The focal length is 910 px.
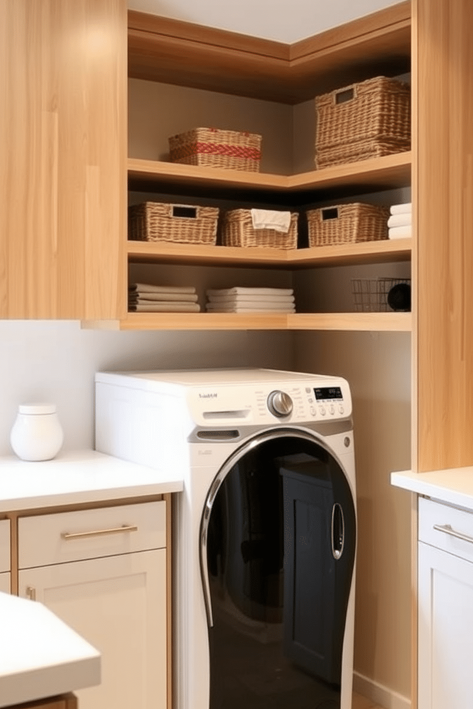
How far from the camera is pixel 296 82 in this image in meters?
3.57

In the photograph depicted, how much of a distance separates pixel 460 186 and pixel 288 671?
160cm

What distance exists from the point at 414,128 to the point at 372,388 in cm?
106

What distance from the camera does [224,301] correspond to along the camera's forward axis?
3432mm

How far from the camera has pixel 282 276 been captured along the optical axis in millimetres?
3863

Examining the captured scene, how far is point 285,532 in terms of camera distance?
2.85 metres

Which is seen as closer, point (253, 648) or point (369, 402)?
point (253, 648)

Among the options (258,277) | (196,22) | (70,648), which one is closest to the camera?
(70,648)

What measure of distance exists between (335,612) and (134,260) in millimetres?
1443

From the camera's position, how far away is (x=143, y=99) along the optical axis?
3.47 m

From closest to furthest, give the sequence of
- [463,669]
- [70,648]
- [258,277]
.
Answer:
[70,648]
[463,669]
[258,277]

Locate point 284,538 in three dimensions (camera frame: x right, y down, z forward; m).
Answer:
(0.15, 0.57, 2.84)

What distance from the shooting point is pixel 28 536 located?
255 cm

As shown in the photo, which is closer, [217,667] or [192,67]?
[217,667]

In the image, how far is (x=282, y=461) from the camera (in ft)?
9.31

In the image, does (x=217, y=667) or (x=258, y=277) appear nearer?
(x=217, y=667)

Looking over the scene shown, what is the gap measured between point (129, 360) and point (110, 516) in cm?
86

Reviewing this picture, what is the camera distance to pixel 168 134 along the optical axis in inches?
138

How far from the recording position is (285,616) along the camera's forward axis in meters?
2.88

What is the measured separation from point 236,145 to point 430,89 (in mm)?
809

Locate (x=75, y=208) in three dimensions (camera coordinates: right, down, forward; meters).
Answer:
(-0.50, -0.45, 2.84)

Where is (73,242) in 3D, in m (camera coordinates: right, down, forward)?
(-0.50, -0.34, 2.84)

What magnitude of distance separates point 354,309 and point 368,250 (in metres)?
0.58
